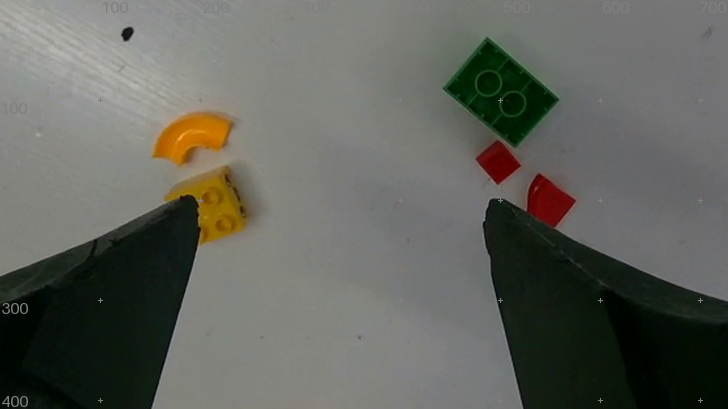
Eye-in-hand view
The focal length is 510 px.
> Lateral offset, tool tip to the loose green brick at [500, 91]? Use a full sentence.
Seen from the wrist camera, the loose green brick at [500, 91] is offset from the fingertips by 0.074 metres right.
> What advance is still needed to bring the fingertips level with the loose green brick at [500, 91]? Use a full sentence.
The axial distance from the jaws to the loose green brick at [500, 91] is 0.098 metres.
